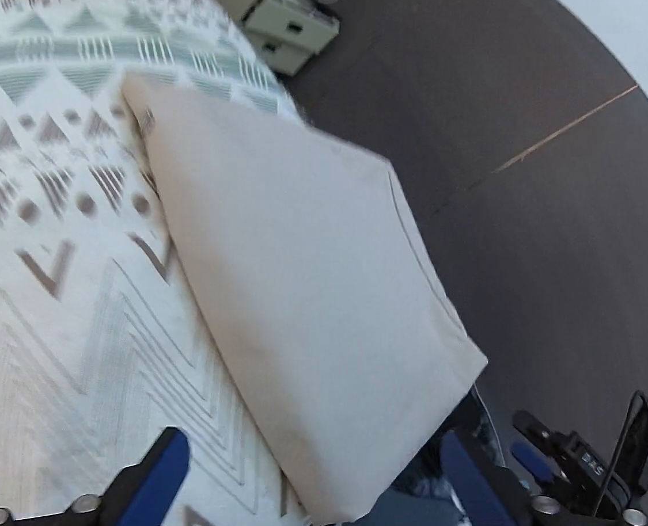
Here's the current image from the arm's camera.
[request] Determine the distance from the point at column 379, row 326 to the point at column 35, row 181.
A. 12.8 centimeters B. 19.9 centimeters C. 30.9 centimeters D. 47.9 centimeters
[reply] C
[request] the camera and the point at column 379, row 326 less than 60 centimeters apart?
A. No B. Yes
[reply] B
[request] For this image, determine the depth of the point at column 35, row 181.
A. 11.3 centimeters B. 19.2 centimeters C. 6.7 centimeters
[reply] B
